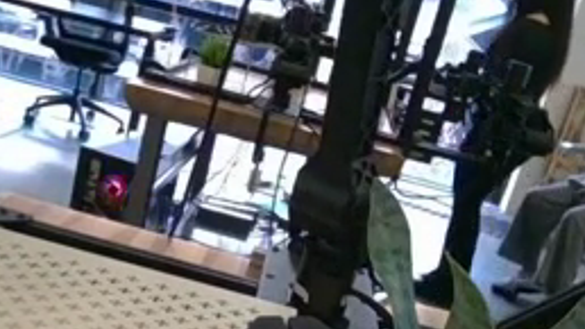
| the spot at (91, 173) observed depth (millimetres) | 2608 |
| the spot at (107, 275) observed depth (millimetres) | 360 |
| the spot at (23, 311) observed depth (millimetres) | 299 |
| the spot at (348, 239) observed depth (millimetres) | 696 |
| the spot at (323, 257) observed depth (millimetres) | 704 |
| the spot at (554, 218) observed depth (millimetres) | 4168 |
